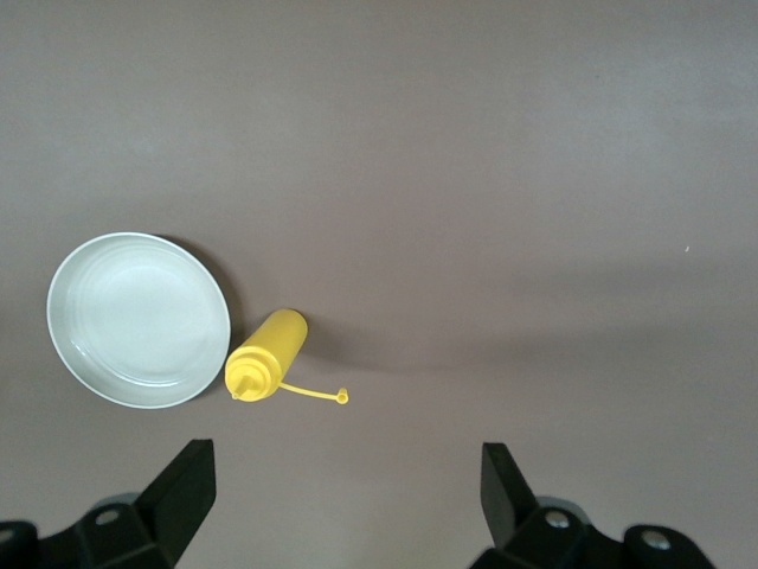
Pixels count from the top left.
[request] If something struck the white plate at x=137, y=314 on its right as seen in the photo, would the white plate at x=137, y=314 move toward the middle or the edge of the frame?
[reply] the edge
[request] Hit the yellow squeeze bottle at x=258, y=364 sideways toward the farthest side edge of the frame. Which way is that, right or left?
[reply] right
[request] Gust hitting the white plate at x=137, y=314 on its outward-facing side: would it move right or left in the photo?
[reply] right
